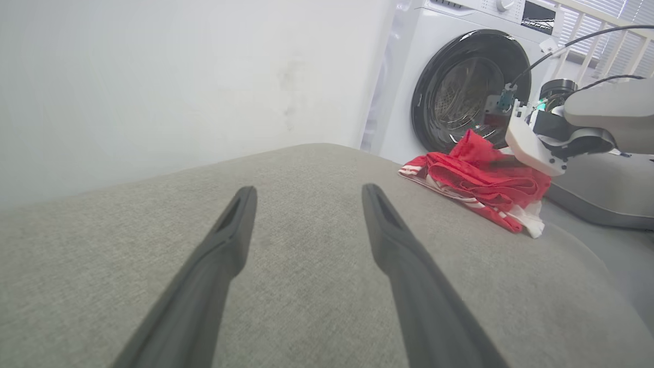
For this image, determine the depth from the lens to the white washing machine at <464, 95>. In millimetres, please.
The depth is 1018 mm.
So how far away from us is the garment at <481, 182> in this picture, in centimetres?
Somewhere near 34.0 cm.
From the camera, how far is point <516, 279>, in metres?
0.242 m or so.
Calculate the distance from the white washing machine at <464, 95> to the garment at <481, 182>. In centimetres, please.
82.9 cm
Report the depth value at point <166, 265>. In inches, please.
Maybe 6.7 in.
